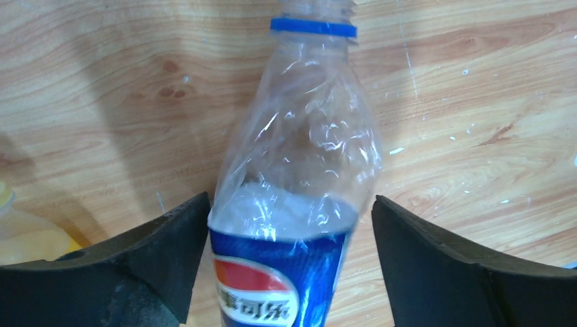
1. Measuring how far the blue cap at [285, 24] is from the yellow bottle at [35, 240], with the tape's end hooked on the yellow bottle at [35, 240], which way does the tape run across the photo: right or left?
right
2. If the image is given a quarter turn clockwise, would the yellow bottle at [35, 240] end up above or below the blue cap at [285, 24]?
above
